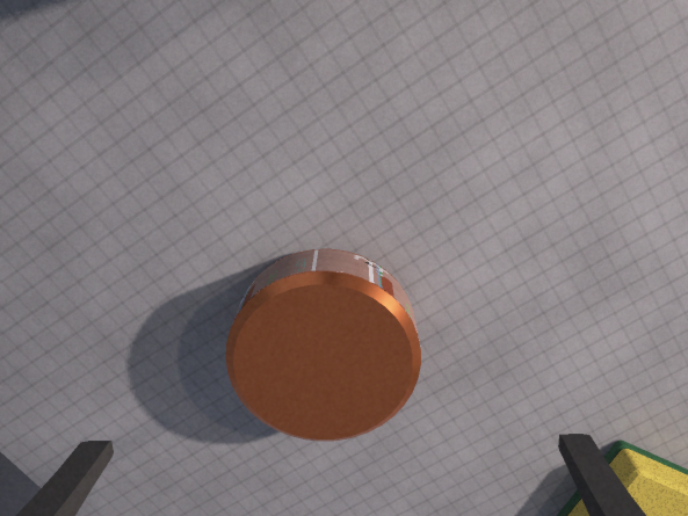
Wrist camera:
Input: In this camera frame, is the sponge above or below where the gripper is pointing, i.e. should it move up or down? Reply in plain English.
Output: Go down to aim at the sponge.
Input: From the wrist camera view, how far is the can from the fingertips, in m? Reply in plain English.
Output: 0.117 meters in a straight line.
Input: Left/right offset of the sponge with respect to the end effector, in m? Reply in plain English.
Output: About 0.159 meters to the right.
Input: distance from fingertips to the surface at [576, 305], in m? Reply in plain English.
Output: 0.187 meters away.
